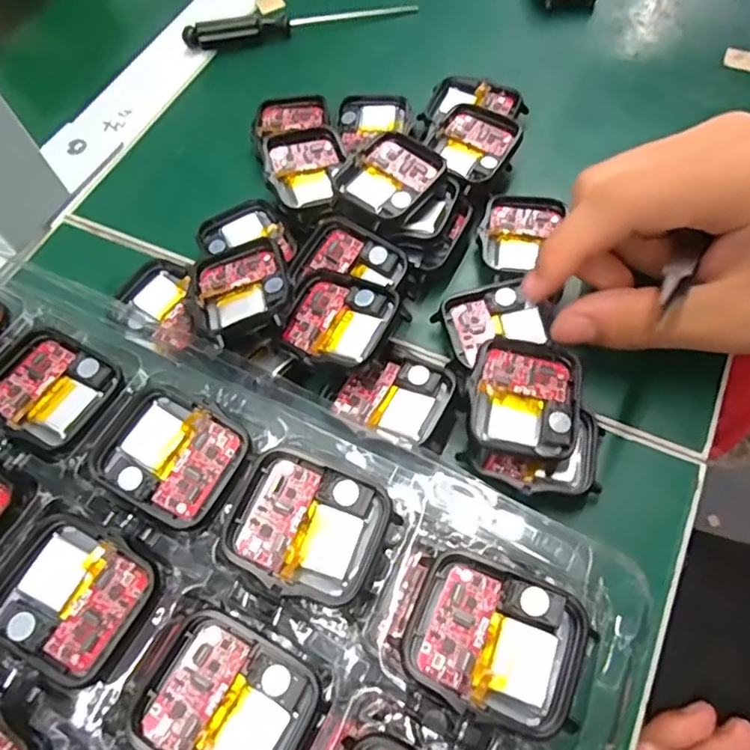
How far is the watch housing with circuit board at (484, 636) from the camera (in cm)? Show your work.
Edge pixels: (412, 614), (579, 675)
Physical size ~ 4.8 cm
Size in the image = sqrt((579 - 412)**2 + (675 - 614)**2) = 178 px
Focal length ~ 590 px
Distance from the camera = focal length * physical size / size in the image = 590 * 4.8 / 178 = 15.9 cm
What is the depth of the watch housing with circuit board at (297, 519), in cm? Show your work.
Edge pixels: (240, 501), (376, 559)
Physical size ~ 4.3 cm
Size in the image = sqrt((376 - 240)**2 + (559 - 501)**2) = 148 px
Distance from the camera = focal length * physical size / size in the image = 590 * 4.3 / 148 = 17.1 cm
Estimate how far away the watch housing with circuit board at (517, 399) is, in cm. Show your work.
Edge pixels: (523, 342), (523, 457)
Physical size ~ 4.0 cm
Size in the image = 457 - 342 = 115 px
Distance from the camera = focal length * physical size / size in the image = 590 * 4.0 / 115 = 20.5 cm
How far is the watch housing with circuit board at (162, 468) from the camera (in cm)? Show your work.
Edge pixels: (122, 423), (222, 490)
Physical size ~ 3.8 cm
Size in the image = sqrt((222 - 122)**2 + (490 - 423)**2) = 120 px
Distance from the camera = focal length * physical size / size in the image = 590 * 3.8 / 120 = 18.7 cm
